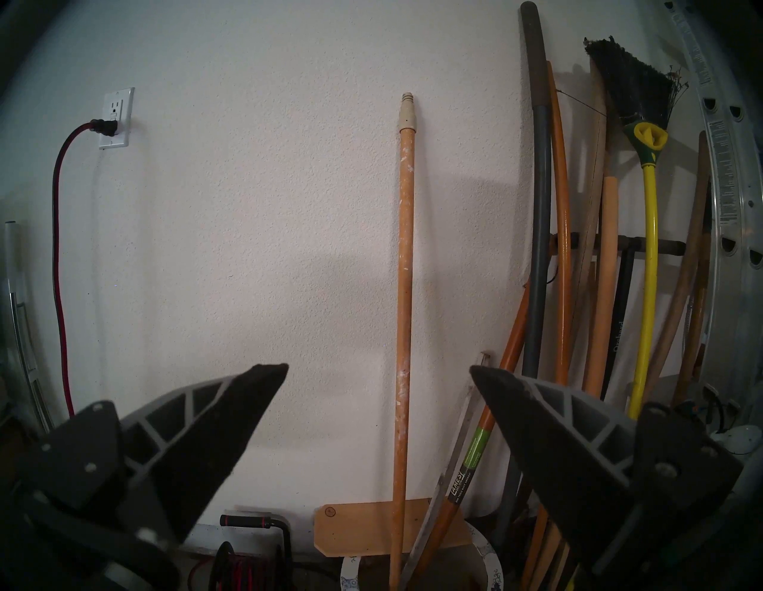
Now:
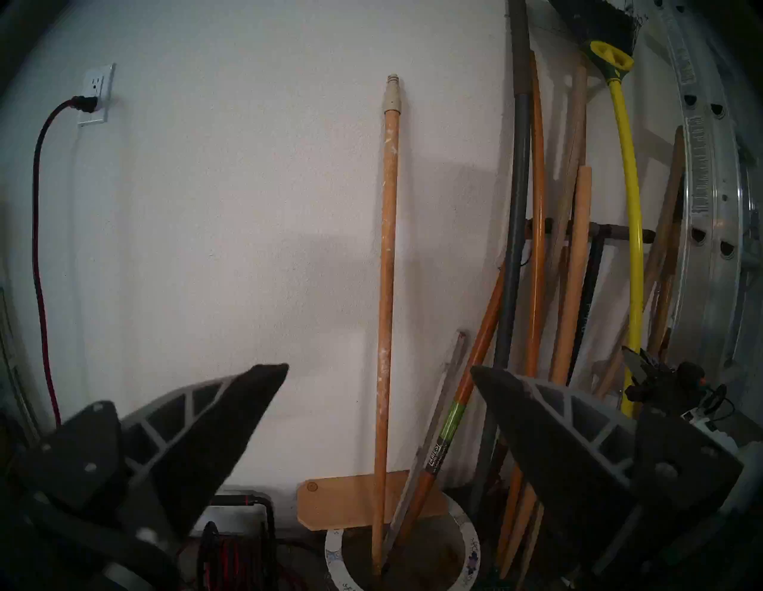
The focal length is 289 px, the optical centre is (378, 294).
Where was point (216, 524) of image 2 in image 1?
[232, 544]
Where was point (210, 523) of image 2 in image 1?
[226, 543]
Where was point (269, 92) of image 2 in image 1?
[286, 115]
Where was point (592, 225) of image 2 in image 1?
[621, 239]
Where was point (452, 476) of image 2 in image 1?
[476, 505]
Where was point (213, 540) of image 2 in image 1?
[228, 560]
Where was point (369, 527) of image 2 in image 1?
[387, 555]
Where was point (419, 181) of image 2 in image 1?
[437, 199]
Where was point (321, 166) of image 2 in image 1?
[338, 186]
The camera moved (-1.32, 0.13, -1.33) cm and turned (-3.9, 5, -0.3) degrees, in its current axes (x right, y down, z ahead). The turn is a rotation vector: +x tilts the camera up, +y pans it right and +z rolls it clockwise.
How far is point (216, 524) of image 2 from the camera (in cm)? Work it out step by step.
Match in image 1: (232, 544)
Lens distortion: too large to triangulate
Depth ~ 67.4 cm
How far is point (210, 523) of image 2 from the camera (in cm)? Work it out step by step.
Match in image 1: (226, 543)
Lens distortion: too large to triangulate
Depth ~ 63.7 cm
